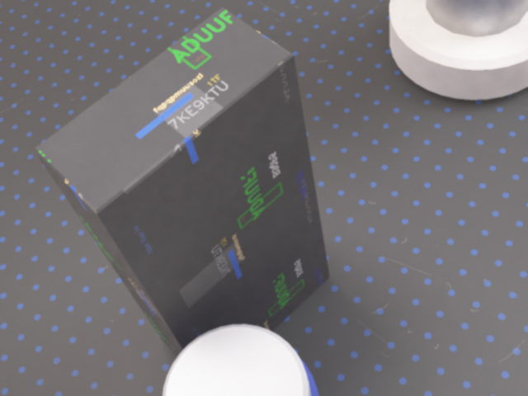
The box at (200, 183) has a depth from the camera of 27.4 centimeters.
The depth of the point at (311, 276) is 39.5 centimeters.
Of the point at (169, 268) and the point at (499, 36), the more remote from the camera is the point at (499, 36).
The camera is separated from the point at (239, 317) by 36.3 centimeters.
In camera coordinates, the point at (61, 129) has a depth of 26.4 centimeters.
